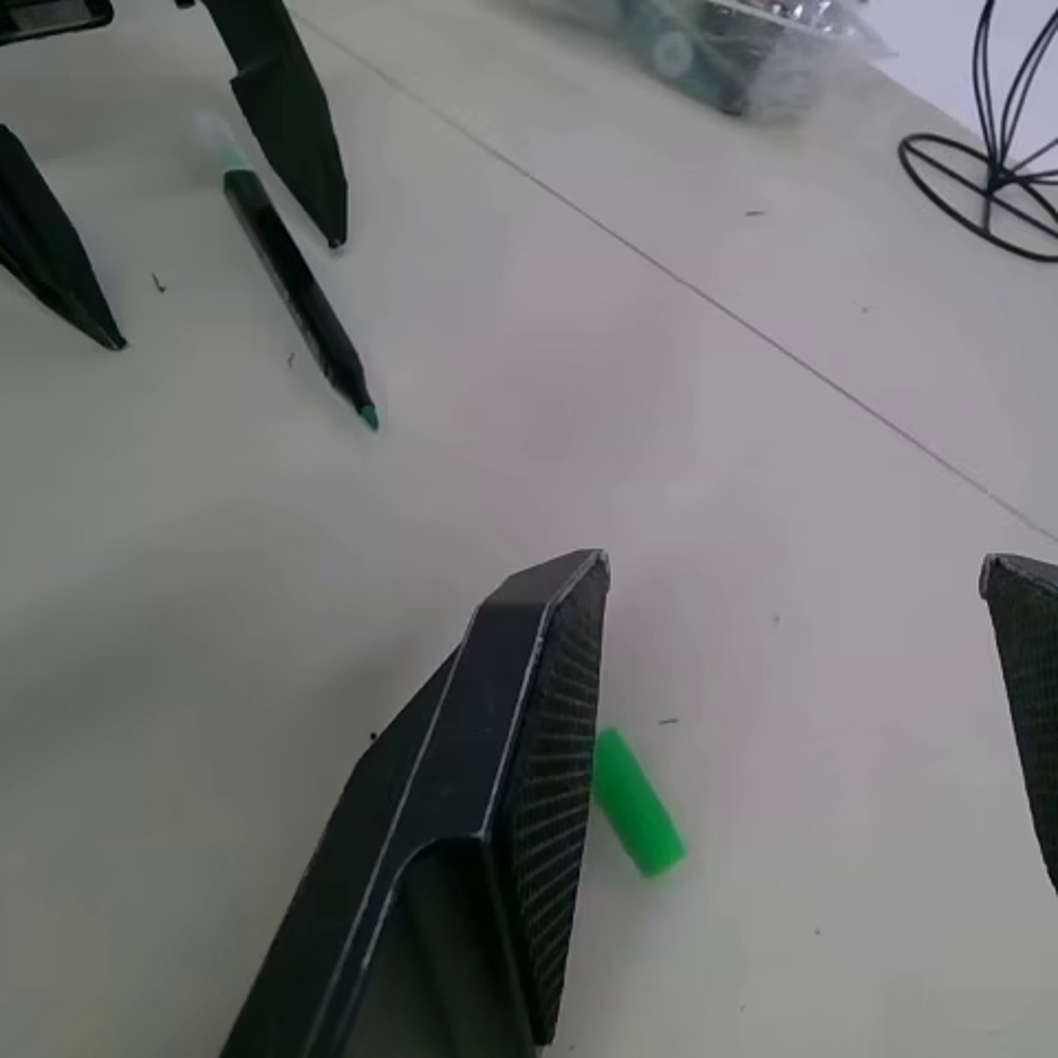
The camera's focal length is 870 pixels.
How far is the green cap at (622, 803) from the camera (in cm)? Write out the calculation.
Physical size ≈ 1.2 cm
Edges: (604, 814), (654, 785)
Size in the image = sqrt((654 - 604)^2 + (814 - 785)^2) = 58 px
Depth = focal length * physical size / size in the image = 870 * 1.2 / 58 = 18.0 cm
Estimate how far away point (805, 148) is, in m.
0.472
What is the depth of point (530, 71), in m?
0.392
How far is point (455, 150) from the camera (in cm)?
32.3
